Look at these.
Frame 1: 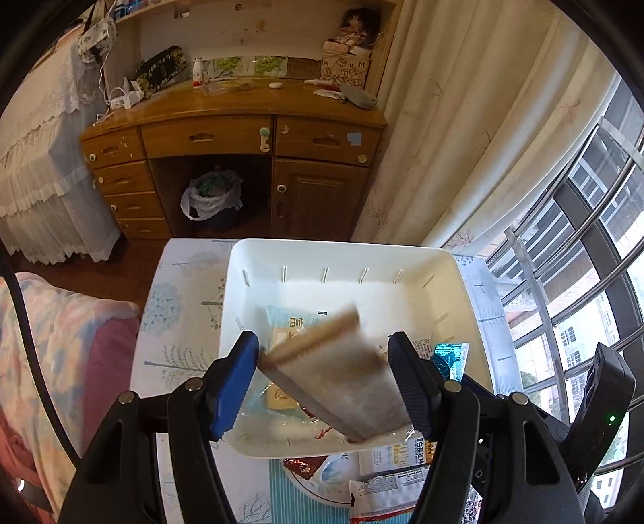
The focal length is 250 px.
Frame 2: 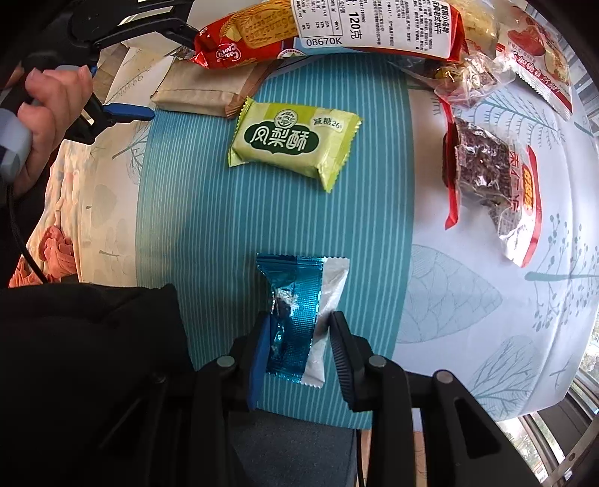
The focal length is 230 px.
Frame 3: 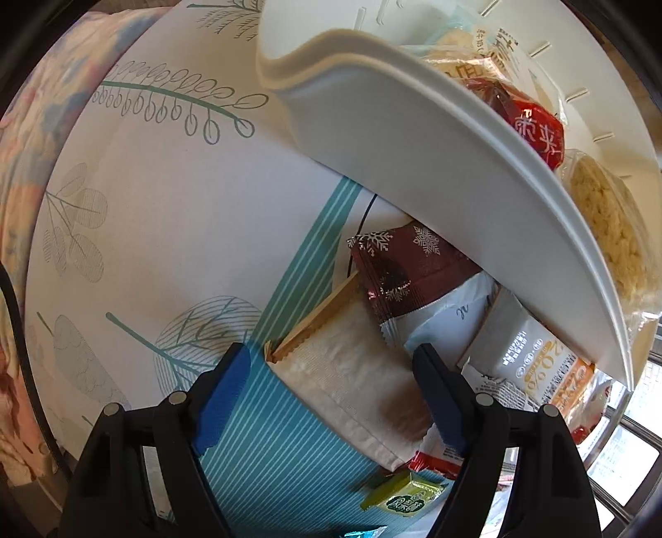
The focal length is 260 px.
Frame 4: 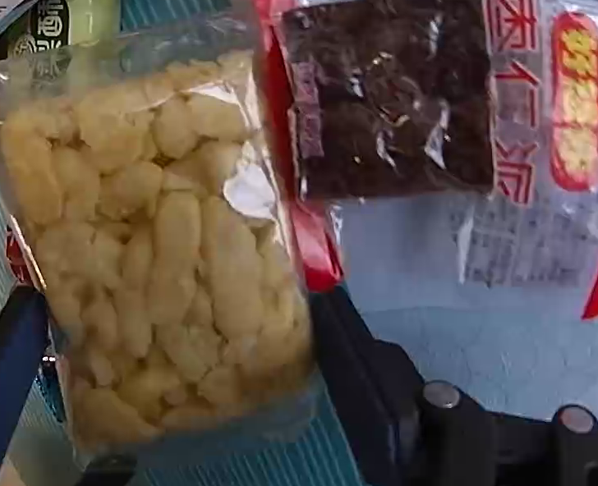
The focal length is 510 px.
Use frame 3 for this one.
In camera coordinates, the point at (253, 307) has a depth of five inches.
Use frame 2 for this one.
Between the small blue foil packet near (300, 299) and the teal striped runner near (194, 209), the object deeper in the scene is the teal striped runner.
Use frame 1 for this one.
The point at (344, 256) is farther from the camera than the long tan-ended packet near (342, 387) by nine inches.
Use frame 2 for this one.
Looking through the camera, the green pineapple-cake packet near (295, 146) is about four inches away.
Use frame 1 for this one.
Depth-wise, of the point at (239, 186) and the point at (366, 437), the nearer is the point at (366, 437).
